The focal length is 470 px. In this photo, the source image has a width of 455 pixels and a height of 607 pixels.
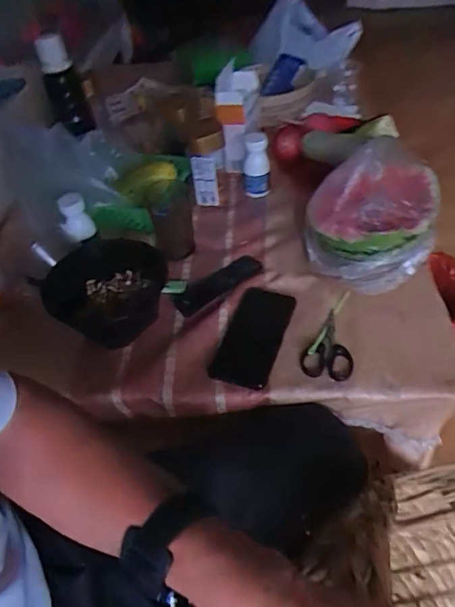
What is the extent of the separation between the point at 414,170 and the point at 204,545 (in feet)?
1.825

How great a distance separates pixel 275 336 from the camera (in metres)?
0.639

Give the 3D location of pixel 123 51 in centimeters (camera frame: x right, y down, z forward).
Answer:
(-39.7, -95.9, 180.4)

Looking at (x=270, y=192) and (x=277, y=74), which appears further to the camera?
(x=277, y=74)

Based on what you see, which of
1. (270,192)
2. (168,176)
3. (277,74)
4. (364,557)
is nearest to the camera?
(364,557)

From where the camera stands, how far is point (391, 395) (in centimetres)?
57.4

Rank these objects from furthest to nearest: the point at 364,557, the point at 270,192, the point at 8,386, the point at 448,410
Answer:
the point at 270,192 > the point at 448,410 > the point at 364,557 > the point at 8,386

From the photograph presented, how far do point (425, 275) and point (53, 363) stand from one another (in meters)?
0.560

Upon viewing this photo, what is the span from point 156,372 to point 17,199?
0.480 metres

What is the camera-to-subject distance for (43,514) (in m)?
0.352

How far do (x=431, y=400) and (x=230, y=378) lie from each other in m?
0.246

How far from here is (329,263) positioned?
0.662 metres

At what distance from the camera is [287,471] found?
558mm

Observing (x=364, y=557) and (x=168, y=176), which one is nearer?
(x=364, y=557)

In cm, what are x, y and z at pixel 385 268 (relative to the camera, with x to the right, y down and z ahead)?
(20.8, -4.6, 62.7)

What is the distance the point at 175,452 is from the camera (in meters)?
0.565

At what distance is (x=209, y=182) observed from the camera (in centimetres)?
82.8

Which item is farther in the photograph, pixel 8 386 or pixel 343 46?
pixel 343 46

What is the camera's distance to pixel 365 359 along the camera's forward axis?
629 millimetres

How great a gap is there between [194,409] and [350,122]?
2.235ft

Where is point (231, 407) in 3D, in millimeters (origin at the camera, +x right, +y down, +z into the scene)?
(6, 131, 598)

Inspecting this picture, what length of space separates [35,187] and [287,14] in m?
0.737

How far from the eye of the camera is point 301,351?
0.626 m
